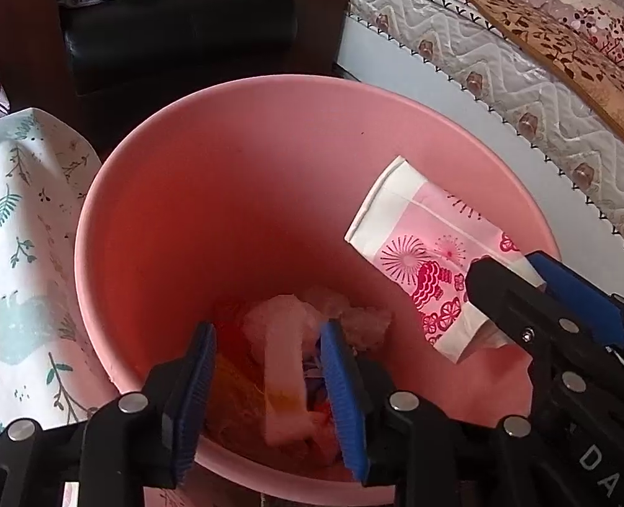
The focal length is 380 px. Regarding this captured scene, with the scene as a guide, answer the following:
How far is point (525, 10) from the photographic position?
63.0 centimetres

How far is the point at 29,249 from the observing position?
149 millimetres

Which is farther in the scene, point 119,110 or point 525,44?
point 119,110

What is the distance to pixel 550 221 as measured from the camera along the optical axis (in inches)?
27.29

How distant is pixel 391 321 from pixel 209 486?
0.624 feet

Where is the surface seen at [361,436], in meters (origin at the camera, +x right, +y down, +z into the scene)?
(0.011, 0.039, 0.075)

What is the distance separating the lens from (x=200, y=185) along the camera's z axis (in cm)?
20.8

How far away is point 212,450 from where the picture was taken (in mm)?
91

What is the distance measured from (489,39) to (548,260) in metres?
0.706

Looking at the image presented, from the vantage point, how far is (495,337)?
13.6 centimetres

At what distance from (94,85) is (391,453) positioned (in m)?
0.848

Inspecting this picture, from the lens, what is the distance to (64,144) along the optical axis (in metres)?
0.237

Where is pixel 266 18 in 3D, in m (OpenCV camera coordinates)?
(-0.096, -0.554, 0.777)

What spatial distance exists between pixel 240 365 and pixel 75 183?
18.5 centimetres

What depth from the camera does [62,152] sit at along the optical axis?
230mm

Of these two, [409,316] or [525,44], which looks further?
[525,44]

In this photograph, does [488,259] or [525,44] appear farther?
[525,44]

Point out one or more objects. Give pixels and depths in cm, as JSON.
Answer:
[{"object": "white foam strip", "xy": [283, 372], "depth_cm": 25.8}, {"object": "black armchair", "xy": [174, 19], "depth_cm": 66.3}, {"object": "cup", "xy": [429, 255], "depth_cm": 15.4}, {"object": "bed", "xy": [585, 94], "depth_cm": 50.6}, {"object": "pink plastic bin", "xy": [274, 90], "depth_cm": 20.8}]
